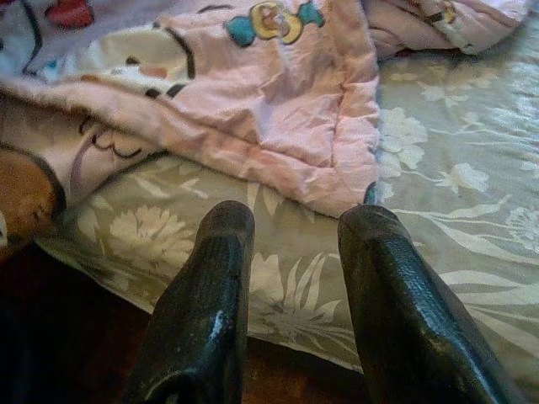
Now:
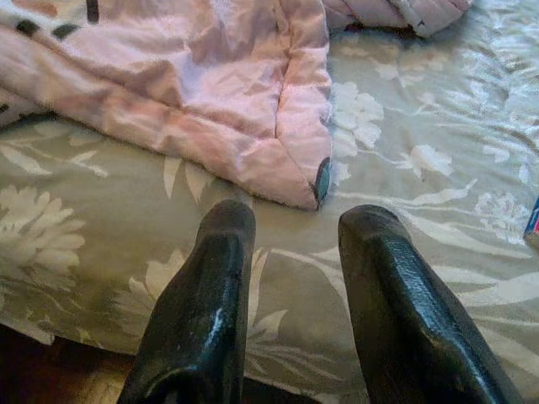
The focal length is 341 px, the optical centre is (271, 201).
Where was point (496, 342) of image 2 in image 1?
[514, 336]
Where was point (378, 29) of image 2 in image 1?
[427, 50]
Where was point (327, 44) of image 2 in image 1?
[376, 76]
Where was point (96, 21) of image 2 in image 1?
[194, 77]
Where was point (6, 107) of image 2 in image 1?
[140, 150]
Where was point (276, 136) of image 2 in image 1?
[332, 166]
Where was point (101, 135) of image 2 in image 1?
[201, 165]
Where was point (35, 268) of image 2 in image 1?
[160, 262]
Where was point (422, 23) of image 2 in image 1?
[469, 45]
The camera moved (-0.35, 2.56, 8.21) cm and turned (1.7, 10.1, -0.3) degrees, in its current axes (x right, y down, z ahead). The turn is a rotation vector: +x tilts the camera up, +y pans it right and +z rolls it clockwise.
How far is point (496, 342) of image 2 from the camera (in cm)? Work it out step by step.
In image 1: (514, 336)
Lens distortion: small
With the camera's turn undone = (514, 336) rotated by (-1.7, -10.1, 0.3) degrees = (434, 335)
Parallax in x = 434 - 496 = -62 px
Pixels from centre = 434 - 271 = 163 px
Depth = (focal length * move right - pixels from centre * move ahead) / parallax = (341 * (-0.35) - 163 * 8.21) / (-62) = (-119.35 - 1338.23) / (-62) = -1457.58 / (-62) = 23.5 cm
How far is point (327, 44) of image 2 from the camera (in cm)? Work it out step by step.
In image 1: (376, 76)
Lens distortion: small
With the camera's turn undone = (376, 76) rotated by (-1.7, -10.1, 0.3) degrees = (313, 92)
Parallax in y = 92 - 44 = 48 px
Pixels from centre = 92 - 201 = -109 px
Depth = (focal length * move down - pixels from centre * move ahead) / parallax = (341 * 2.56 - (-109) * 8.21) / 48 = (872.96 - (-894.89)) / 48 = 1767.85 / 48 = 36.8 cm
